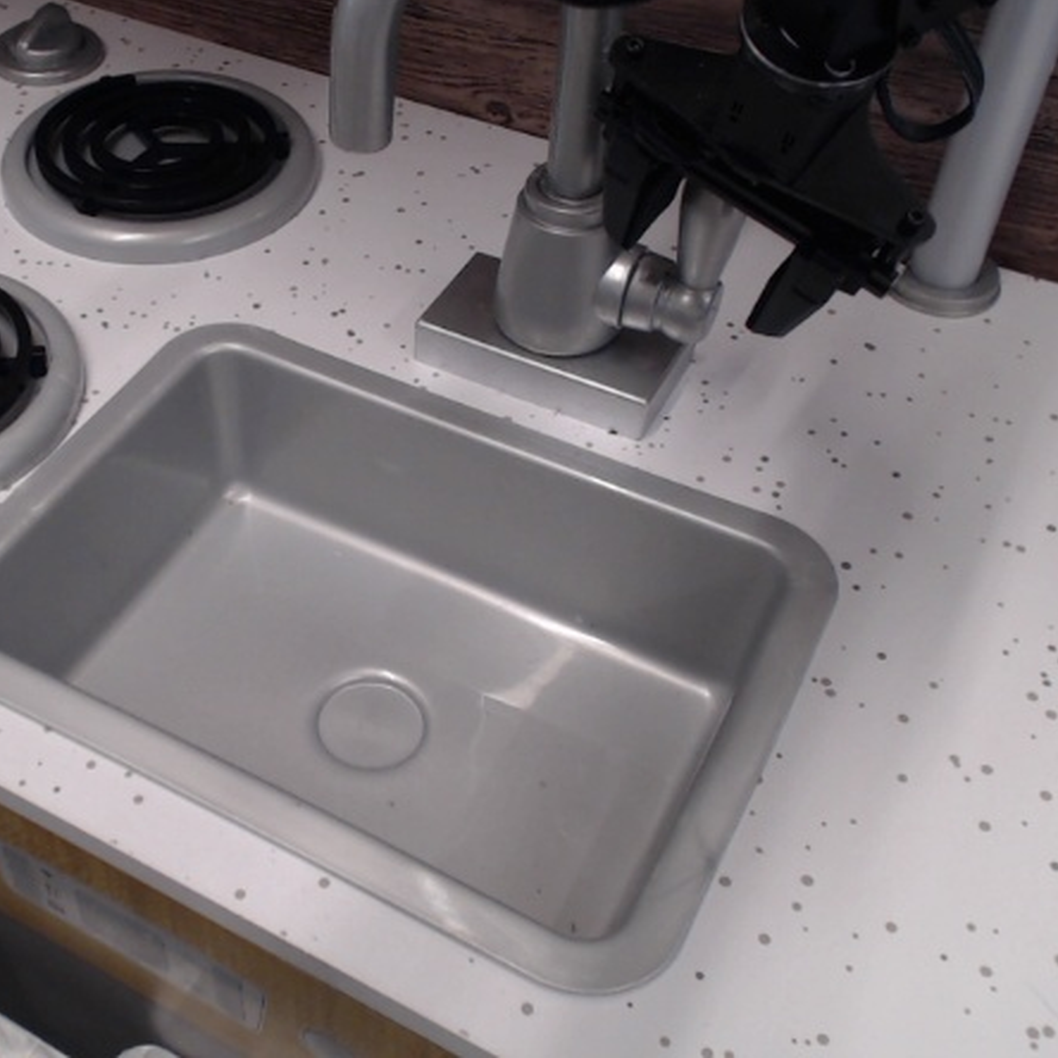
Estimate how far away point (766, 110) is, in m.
0.381
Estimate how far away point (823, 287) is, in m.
0.412
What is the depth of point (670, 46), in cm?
41.3
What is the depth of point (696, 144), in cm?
42.2
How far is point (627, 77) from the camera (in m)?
0.419
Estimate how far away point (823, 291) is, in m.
0.414
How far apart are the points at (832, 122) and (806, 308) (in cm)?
5.9
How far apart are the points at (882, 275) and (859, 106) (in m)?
0.048
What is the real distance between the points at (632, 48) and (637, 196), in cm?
4.5
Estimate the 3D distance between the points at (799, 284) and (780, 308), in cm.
1.5
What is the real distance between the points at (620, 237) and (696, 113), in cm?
6.1
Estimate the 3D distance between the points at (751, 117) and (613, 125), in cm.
5.7
